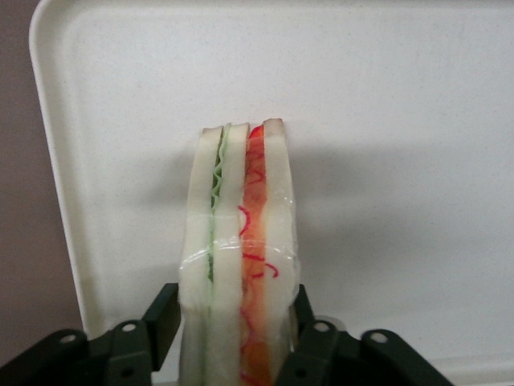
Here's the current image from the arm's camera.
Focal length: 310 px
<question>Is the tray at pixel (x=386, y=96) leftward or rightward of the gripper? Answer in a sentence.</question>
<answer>Compared with the jaws, the tray at pixel (x=386, y=96) is off to the right.</answer>
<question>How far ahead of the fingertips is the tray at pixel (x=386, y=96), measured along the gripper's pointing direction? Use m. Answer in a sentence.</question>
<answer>Projected onto the approach axis, the distance from the fingertips to the tray at pixel (x=386, y=96) comes to 0.037 m.</answer>
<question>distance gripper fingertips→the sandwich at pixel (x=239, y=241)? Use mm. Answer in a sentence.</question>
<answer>The distance from the fingertips to the sandwich at pixel (x=239, y=241) is 55 mm.</answer>
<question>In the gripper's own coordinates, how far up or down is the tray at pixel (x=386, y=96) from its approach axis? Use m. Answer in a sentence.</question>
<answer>The up/down move of the end effector in its own frame that lines it up with the tray at pixel (x=386, y=96) is 0.107 m up.</answer>
